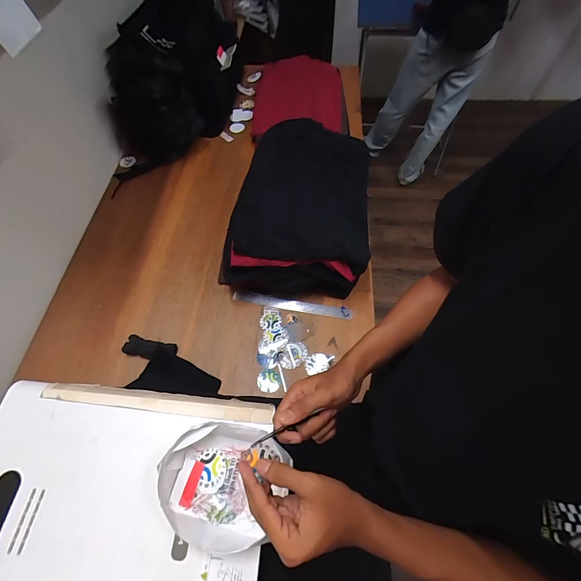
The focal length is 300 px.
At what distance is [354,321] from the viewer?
805 millimetres

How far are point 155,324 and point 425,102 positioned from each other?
2.223 metres

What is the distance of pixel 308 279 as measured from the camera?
0.750 metres

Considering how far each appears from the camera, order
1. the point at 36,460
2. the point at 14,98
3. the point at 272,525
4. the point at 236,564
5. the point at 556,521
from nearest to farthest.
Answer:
the point at 556,521 < the point at 272,525 < the point at 236,564 < the point at 36,460 < the point at 14,98

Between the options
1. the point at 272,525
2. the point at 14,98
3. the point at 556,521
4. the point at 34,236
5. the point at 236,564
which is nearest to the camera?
the point at 556,521

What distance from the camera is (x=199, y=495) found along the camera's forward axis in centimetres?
47.8

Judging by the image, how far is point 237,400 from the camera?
577 millimetres

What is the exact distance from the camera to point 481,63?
1.538m

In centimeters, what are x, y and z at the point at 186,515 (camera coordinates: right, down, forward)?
(-16.2, 34.9, 47.0)

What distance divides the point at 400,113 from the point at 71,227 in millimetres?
1893

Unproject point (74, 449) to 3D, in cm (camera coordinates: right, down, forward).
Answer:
(-37.0, 27.3, 51.9)

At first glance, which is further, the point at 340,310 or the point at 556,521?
the point at 340,310

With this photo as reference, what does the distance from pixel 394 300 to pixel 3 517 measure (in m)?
1.603

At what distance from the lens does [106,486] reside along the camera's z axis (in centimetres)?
50.0

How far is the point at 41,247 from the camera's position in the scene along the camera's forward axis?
836 millimetres

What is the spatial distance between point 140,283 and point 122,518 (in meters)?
0.569

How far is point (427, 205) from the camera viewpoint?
2026 mm

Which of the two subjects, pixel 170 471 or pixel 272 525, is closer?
pixel 272 525

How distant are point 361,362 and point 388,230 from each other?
1.668 meters

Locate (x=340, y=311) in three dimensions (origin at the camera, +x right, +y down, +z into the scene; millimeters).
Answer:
(134, 56, 810)

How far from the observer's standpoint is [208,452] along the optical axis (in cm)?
50.9

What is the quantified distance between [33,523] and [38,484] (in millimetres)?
52

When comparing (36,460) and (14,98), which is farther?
(14,98)
